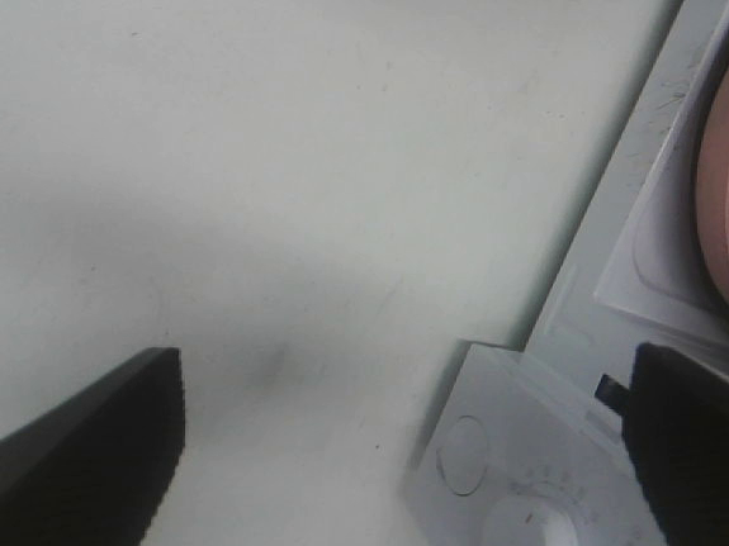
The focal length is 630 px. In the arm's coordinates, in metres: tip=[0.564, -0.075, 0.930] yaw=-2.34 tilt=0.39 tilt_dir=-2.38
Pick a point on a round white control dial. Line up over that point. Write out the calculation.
Round white control dial: at (528, 527)
Where the gripper would land: (242, 160)
Gap right in the picture ≈ 0.081 m
Gap up in the picture ≈ -0.125 m
Picture right, in the arm's axes = (cos(yaw), sin(yaw)) = (cos(-2.34), sin(-2.34)) = (-0.696, -0.718)
Picture up, in the arm's axes = (-sin(yaw), cos(yaw)) = (0.718, -0.696)
Move = gap right × picture right + gap up × picture up = 0.081 × (-0.696, -0.718) + (-0.125) × (0.718, -0.696) = (-0.146, 0.029) m
Goal = tip + move = (0.564, -0.075) + (-0.146, 0.029) = (0.418, -0.046) m
Length of the move = √((-0.146)² + 0.029²) = 0.149 m
Lined up before the move (within 0.02 m)? 0.149 ≥ 0.02, so no
